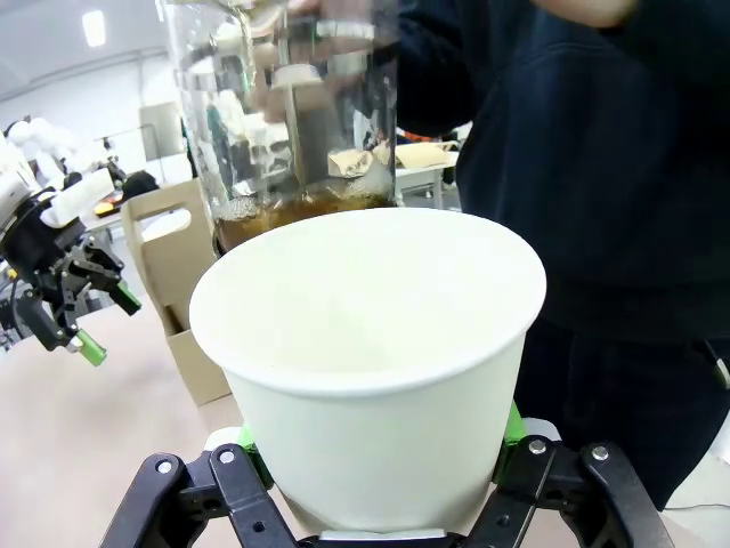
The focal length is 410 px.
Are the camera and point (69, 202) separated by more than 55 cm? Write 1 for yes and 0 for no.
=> 0
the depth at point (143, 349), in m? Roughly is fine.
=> Roughly 0.55 m.
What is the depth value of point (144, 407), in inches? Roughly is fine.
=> Roughly 17 in.
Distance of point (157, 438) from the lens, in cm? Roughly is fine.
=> Roughly 37 cm.
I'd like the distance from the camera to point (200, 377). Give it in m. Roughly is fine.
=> Roughly 0.41 m.
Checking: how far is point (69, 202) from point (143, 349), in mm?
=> Roughly 317 mm.
